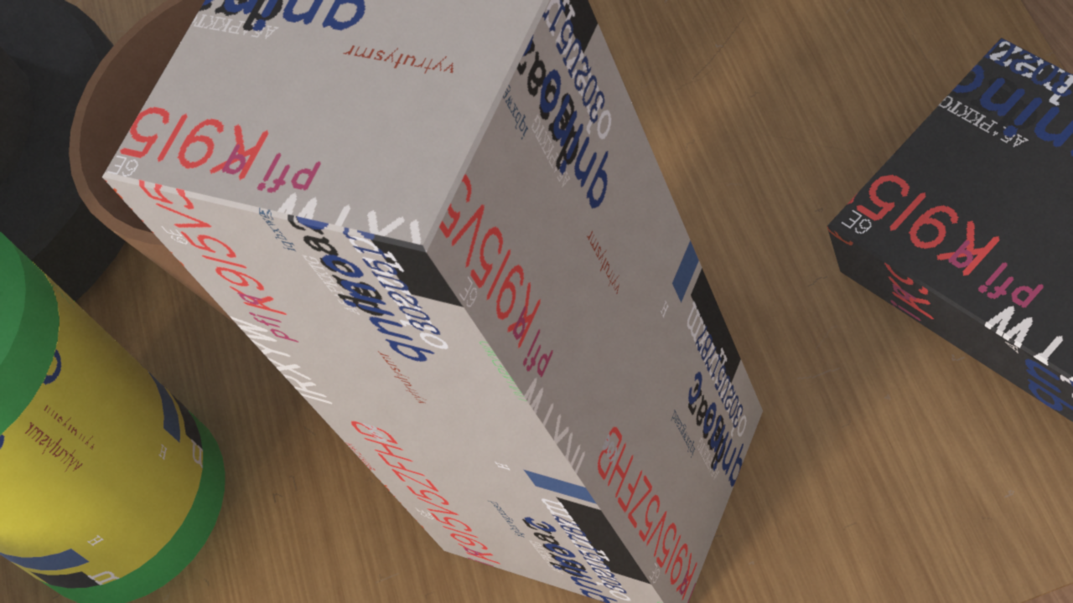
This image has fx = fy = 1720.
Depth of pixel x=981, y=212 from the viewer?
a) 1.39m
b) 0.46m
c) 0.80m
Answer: b
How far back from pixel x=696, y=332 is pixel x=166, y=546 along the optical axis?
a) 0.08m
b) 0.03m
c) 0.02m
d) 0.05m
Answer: a
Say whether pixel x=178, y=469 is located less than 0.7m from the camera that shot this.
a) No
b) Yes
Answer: b
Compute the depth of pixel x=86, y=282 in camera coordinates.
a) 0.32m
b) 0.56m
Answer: b
